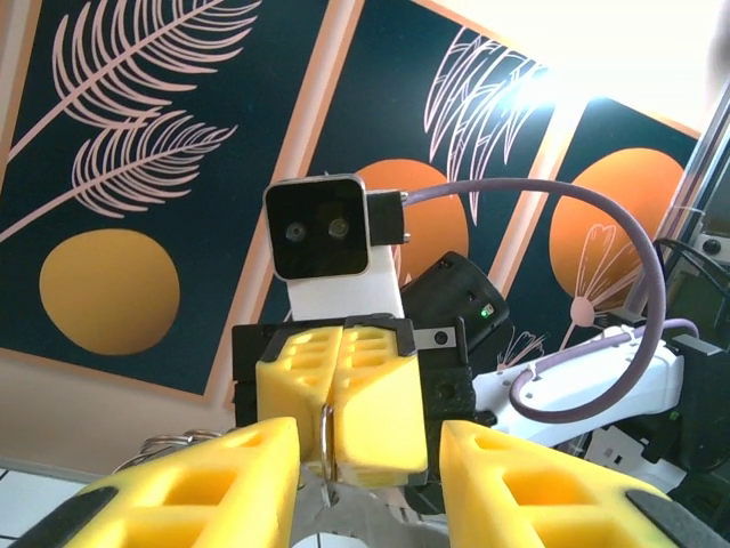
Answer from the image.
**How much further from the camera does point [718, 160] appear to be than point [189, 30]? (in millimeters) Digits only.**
124

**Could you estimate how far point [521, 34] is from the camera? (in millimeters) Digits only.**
615

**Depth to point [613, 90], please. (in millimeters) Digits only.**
655

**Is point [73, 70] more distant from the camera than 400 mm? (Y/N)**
Y

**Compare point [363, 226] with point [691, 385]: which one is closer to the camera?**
point [363, 226]

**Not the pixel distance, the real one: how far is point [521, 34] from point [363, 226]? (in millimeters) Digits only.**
568

